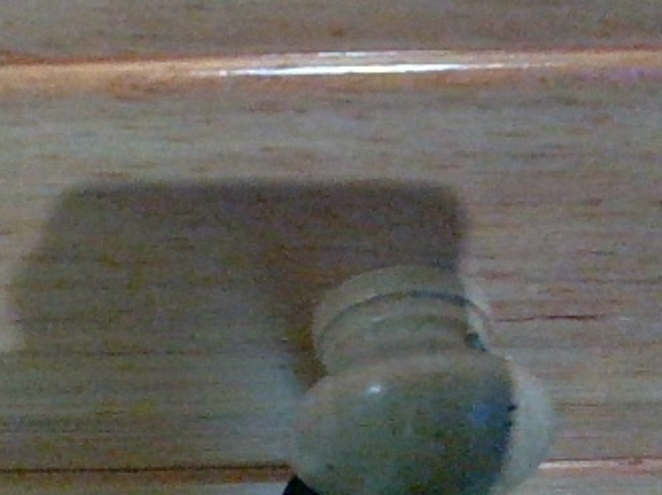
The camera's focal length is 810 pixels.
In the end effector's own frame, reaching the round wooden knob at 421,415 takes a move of 0.6 cm to the right, 2.4 cm up and 2.1 cm back.
